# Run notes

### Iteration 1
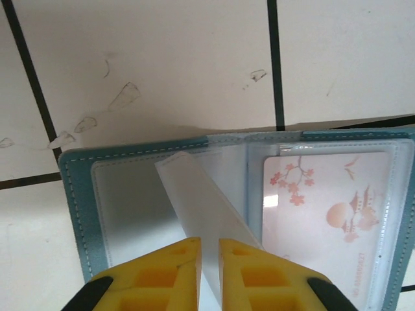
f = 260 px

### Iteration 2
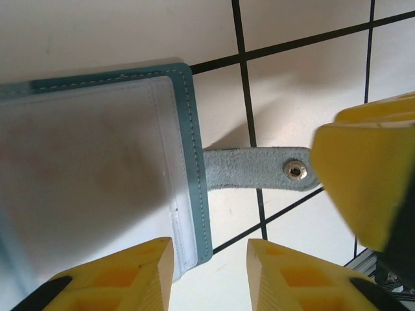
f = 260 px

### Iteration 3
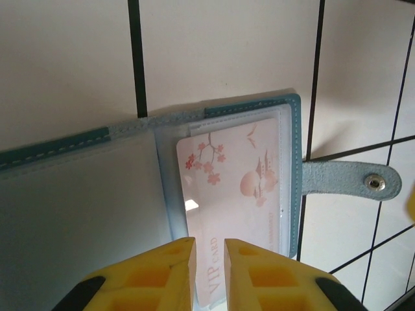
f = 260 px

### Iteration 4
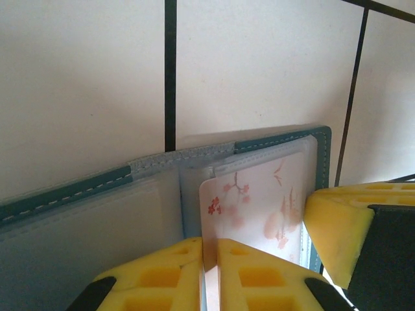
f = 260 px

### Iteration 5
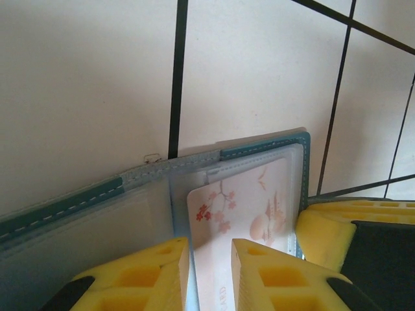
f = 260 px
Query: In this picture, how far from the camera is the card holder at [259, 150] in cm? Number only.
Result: 11.9
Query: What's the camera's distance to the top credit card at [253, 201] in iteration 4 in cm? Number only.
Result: 10.6
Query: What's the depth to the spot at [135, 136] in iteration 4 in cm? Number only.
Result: 8.3
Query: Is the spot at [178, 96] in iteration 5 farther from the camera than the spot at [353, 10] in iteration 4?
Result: no
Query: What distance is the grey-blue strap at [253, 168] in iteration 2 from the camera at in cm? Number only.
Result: 12.2
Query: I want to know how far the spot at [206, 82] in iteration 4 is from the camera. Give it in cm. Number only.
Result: 9.0
